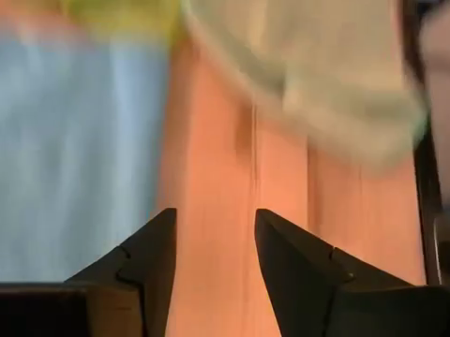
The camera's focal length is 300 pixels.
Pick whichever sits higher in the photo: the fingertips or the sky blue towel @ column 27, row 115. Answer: the sky blue towel @ column 27, row 115
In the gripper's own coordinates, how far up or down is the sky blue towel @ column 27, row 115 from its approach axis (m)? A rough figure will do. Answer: up: 0.02 meters
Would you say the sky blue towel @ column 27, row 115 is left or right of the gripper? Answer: left
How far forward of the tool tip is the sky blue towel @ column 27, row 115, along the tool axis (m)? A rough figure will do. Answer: 0.09 meters
